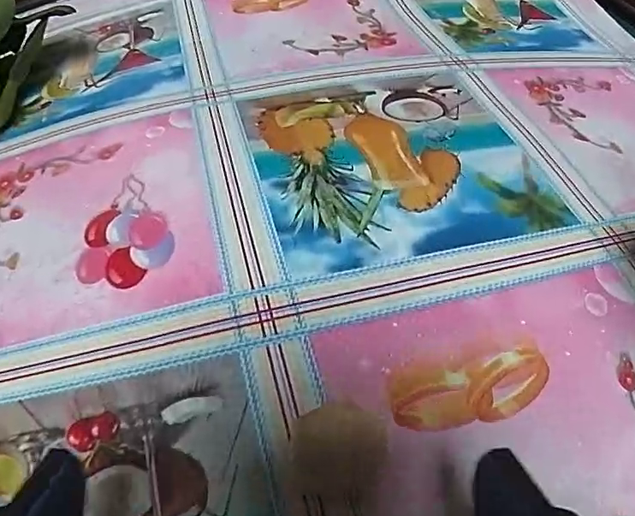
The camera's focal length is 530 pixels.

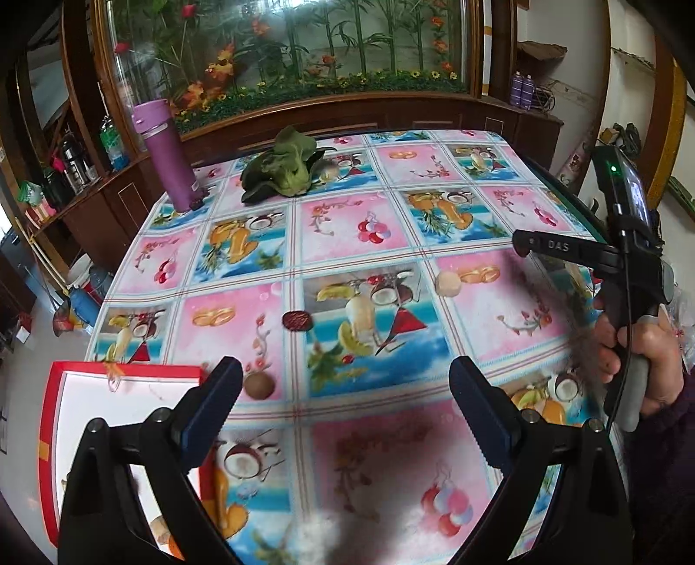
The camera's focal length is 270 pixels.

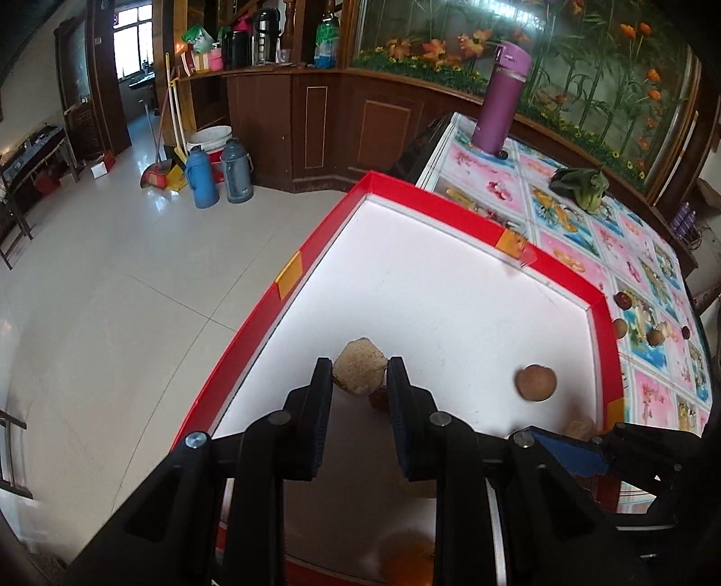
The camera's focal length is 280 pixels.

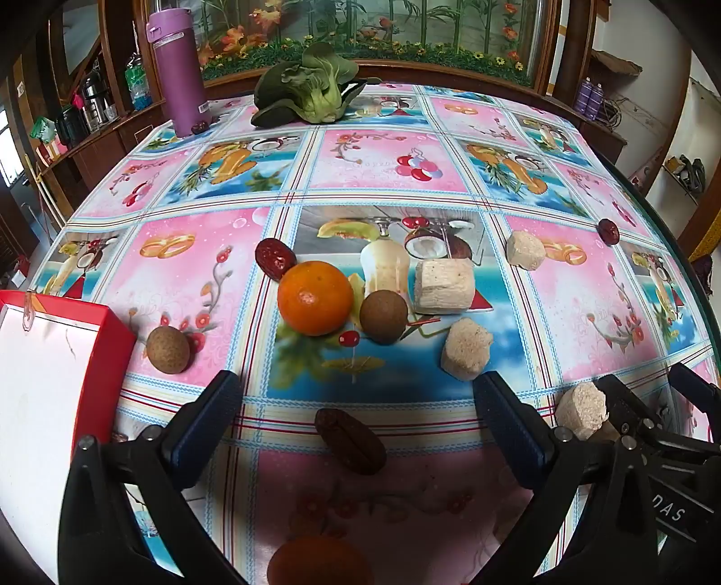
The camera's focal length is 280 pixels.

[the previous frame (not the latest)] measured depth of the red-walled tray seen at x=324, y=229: 171 mm.
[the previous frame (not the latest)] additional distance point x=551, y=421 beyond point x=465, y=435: 71 mm.
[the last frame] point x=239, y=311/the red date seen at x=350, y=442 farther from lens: Point x=239, y=311.
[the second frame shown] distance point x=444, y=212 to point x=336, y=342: 235 mm.
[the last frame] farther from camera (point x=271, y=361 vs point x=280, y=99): Point x=280, y=99.
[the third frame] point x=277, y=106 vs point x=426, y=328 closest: Point x=426, y=328.
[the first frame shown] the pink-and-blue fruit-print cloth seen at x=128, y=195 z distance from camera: 214 mm.
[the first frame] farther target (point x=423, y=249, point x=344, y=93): Point x=344, y=93.
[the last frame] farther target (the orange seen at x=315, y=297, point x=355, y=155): Point x=355, y=155.
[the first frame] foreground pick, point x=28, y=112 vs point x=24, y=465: Point x=24, y=465.
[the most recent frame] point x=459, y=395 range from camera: 109 mm.
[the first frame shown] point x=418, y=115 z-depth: 250 mm.
